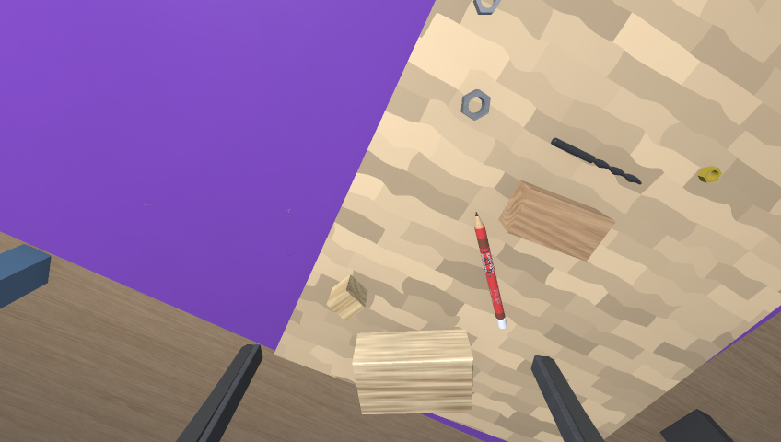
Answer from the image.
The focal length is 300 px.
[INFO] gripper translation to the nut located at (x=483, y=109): 5.2 centimeters to the right, 7.1 centimeters up and 12.9 centimeters forward
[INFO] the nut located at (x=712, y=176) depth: 20.7 centimeters
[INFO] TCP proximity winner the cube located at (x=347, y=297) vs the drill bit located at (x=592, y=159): the cube
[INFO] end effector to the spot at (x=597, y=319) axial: 13.7 centimeters
